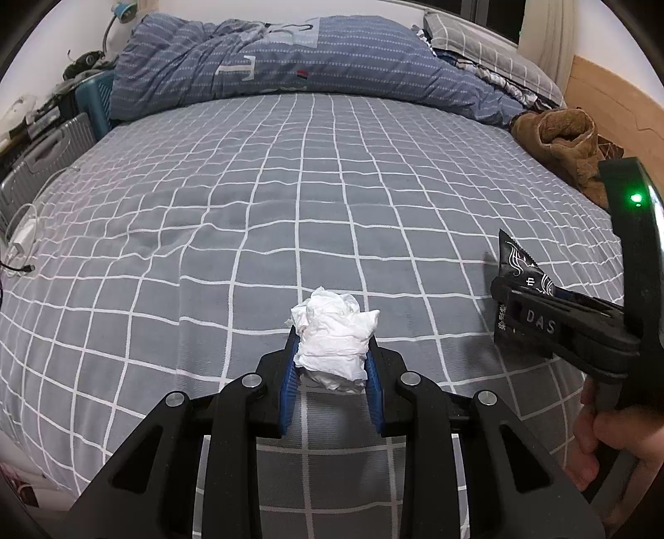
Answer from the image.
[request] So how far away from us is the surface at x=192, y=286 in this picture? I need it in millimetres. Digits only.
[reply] 172
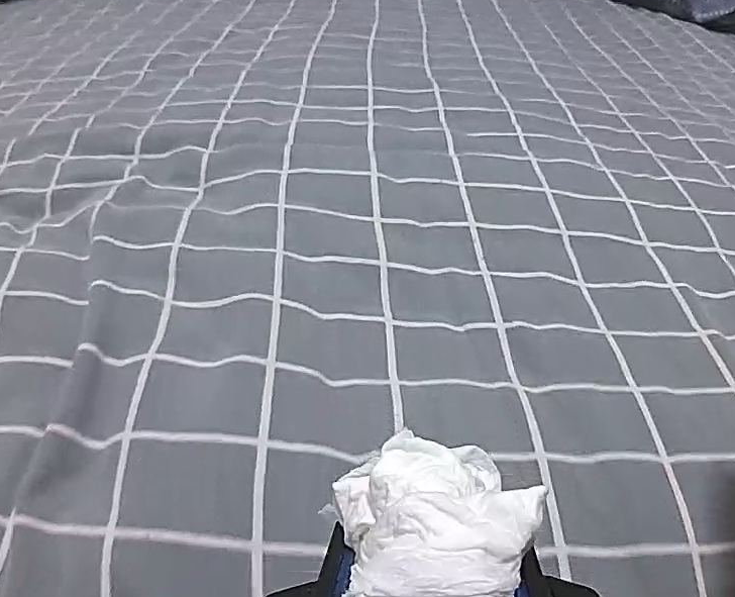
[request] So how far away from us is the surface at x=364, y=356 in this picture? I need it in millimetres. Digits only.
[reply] 246
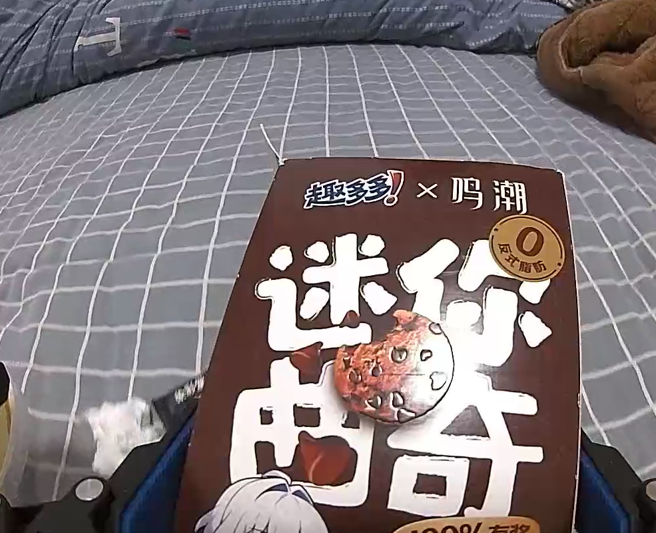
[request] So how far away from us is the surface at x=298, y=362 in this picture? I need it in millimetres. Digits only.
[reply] 93
